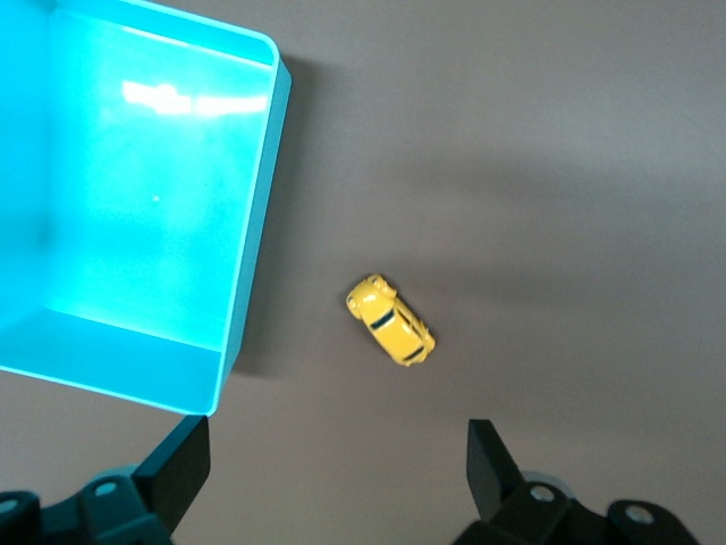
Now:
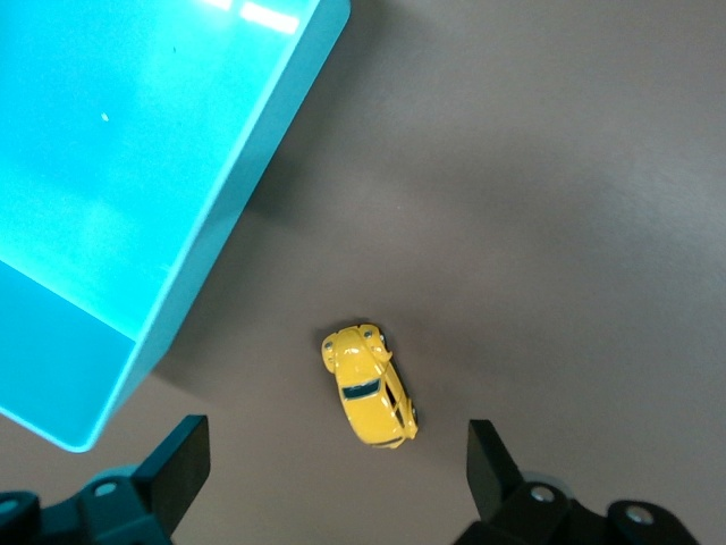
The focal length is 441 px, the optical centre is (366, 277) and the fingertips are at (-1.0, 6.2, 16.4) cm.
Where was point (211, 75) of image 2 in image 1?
[217, 148]
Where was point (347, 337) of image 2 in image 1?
[361, 289]
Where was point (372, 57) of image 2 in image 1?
[316, 101]
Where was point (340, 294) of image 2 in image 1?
[347, 262]
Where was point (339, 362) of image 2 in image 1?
[362, 309]
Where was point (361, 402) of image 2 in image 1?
[385, 328]
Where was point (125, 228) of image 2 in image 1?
[189, 269]
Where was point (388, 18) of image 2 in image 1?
[317, 73]
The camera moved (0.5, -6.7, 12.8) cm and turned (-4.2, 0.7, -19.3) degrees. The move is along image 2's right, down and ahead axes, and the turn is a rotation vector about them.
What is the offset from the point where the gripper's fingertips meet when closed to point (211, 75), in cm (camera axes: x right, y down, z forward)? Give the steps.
In image 1: (217, 148)
Lens distortion: small
Without the rotation = (217, 148) rotated by (4.2, -0.7, 19.3) degrees = (265, 67)
Shift in x = 265 − 211 = 54 px
Pixels from centre = 265 − 366 = -101 px
Depth = (focal length × move right − pixels from centre × move ahead) ÷ shift = (441 × 0.5 − (-101) × 12.8) ÷ 54 = (220.5 − (-1292.8)) ÷ 54 = 1513.3 ÷ 54 = 28.0 cm
Right of the camera = (x − centre x) × depth ÷ focal length = (211 − 366) × 28.0 ÷ 441 = -9.8 cm
Down from the camera = (y − centre y) × depth ÷ focal length = (75 − 277) × 28.0 ÷ 441 = -12.8 cm
Offset = (right, down, depth) − fingertips = (-9.8, -12.8, 28.0) − (-1.0, 6.2, 16.4) = (-8.8, -19.0, 11.6) cm
Would closing now pinch that exact spot? no
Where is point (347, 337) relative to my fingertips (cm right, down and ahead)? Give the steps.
In image 1: (361, 289)
Lens distortion: small
Without the rotation = (361, 289) rotated by (4.2, -0.7, 19.3) degrees = (357, 254)
Shift in y = 254 − 337 = -83 px
Pixels from centre = 254 − 277 = -23 px
Depth = (focal length × move down − pixels from centre × move ahead) ÷ shift = (441 × (-6.7) − (-23) × 12.8) ÷ (-83) = (-2954.7 − (-294.4)) ÷ (-83) = -2660.3 ÷ (-83) = 32.1 cm
Right of the camera = (x − centre x) × depth ÷ focal length = (347 − 366) × 32.1 ÷ 441 = -1.4 cm
Down from the camera = (y − centre y) × depth ÷ focal length = (337 − 277) × 32.1 ÷ 441 = 4.4 cm
Offset = (right, down, depth) − fingertips = (-1.4, 4.4, 32.1) − (-1.0, 6.2, 16.4) = (-0.4, -1.8, 15.7) cm
Would closing now pinch that exact spot? no
